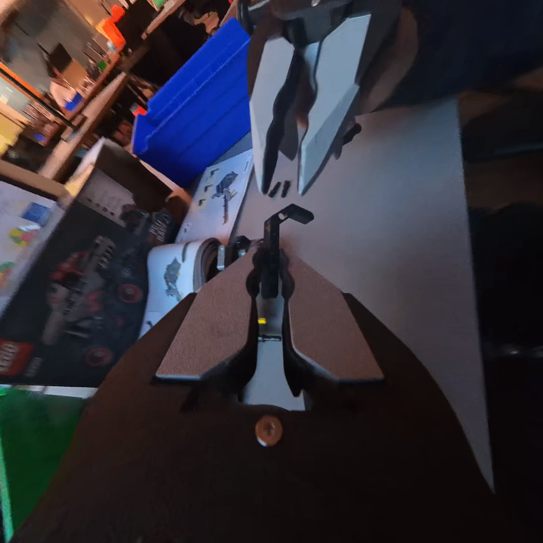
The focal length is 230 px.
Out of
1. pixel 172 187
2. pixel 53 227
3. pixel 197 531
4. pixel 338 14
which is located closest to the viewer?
pixel 197 531

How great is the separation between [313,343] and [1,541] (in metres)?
0.41

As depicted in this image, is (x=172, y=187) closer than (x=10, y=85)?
Yes

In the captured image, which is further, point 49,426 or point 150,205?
point 150,205

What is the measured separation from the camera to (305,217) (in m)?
0.17

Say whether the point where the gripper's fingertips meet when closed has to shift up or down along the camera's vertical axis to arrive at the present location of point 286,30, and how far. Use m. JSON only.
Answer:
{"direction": "up", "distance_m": 0.145}

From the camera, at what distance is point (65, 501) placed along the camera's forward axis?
0.141 ft

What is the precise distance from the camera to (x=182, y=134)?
388mm

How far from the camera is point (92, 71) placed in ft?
11.89

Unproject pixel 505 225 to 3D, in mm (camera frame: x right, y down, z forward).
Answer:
(298, -58, 290)

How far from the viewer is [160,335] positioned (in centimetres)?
7.6

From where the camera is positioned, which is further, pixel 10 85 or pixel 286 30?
pixel 10 85

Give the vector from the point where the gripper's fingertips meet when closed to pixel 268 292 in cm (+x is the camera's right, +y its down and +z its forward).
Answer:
(-0.2, 2.8, -1.5)

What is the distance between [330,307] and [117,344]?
0.32 m

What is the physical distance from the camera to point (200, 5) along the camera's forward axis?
7.940 feet

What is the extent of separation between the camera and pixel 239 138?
1.405 feet

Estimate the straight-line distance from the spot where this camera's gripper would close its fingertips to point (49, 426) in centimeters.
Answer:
30.6

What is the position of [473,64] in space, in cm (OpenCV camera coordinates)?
(18.2, -18.7, 20.6)

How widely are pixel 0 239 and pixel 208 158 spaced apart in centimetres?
33.8

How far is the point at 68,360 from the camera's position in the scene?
0.26 m

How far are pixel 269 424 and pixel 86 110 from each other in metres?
2.83

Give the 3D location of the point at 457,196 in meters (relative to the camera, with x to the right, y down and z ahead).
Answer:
(0.156, -0.063, 0.191)

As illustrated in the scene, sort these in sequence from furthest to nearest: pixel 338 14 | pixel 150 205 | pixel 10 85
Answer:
pixel 10 85, pixel 150 205, pixel 338 14

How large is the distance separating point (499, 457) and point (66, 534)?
25.1cm

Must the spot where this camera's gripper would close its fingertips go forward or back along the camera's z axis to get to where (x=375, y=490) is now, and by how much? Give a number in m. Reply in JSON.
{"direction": "back", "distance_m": 0.111}

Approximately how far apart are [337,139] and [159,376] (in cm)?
15.0

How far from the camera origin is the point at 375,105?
18.2 centimetres
